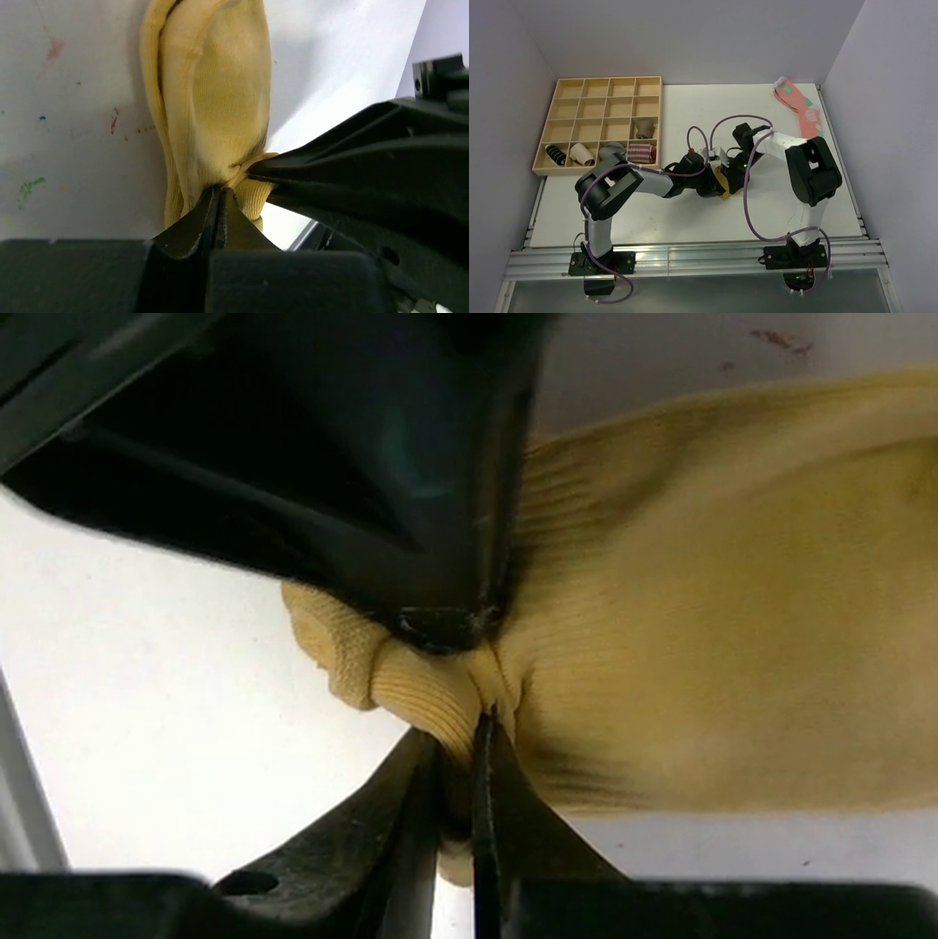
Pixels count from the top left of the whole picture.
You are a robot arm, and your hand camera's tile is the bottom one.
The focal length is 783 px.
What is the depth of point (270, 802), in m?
0.198
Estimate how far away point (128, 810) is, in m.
0.227
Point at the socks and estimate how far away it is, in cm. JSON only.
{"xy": [792, 633], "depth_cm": 12.4}
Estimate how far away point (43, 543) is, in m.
0.205
